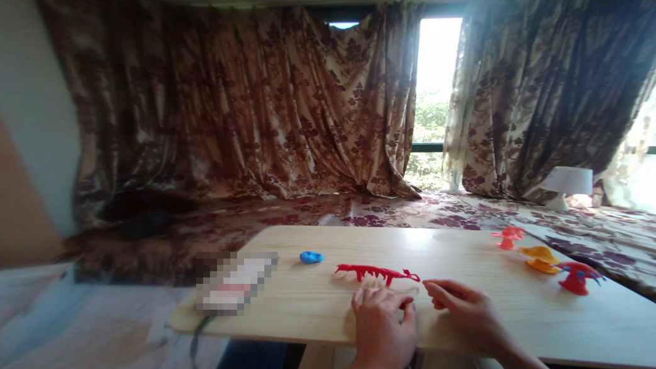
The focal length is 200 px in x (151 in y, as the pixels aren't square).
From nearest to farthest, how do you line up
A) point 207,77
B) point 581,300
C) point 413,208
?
point 581,300 → point 413,208 → point 207,77

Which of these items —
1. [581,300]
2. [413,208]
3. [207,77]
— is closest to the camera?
[581,300]

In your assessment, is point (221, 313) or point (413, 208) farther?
point (413, 208)

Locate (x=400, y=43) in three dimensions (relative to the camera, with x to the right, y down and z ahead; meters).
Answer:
(0.486, -1.247, 1.272)

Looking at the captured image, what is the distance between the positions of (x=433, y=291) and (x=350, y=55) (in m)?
1.81

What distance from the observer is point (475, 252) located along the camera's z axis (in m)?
0.48

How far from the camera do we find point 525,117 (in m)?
1.31

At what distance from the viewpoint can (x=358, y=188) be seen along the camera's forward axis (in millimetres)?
1650

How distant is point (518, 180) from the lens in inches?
56.35

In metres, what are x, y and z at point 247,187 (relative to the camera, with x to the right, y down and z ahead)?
(-0.653, 0.031, 1.704)

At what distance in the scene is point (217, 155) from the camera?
1.61 metres

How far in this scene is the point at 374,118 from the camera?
140.1 cm

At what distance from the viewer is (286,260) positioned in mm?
474

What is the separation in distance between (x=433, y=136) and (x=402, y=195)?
722.2 centimetres

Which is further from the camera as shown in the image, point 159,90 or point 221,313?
point 159,90

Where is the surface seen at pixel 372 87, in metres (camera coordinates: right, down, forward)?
(0.327, -0.944, 1.414)

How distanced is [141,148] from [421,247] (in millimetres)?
1660

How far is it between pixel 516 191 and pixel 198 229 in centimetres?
202.8

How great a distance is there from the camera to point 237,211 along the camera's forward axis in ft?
4.17

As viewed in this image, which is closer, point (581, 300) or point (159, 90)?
point (581, 300)

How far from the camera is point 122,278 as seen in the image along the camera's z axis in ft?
3.05

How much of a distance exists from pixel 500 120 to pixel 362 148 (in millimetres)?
973

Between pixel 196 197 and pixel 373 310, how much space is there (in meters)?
1.68
